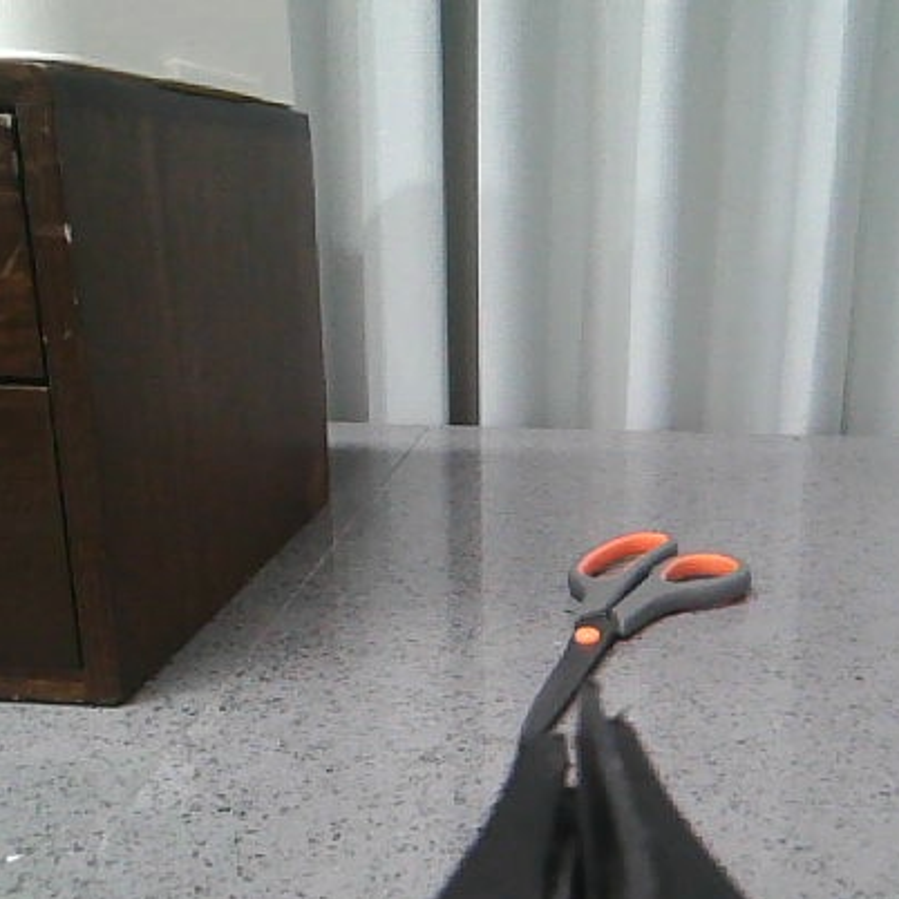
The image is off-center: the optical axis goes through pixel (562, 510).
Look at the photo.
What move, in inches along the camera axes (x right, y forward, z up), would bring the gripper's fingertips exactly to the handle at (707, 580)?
2.4, 14.5, 0.1
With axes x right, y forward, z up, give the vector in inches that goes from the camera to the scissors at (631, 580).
1.2, 19.1, -1.2
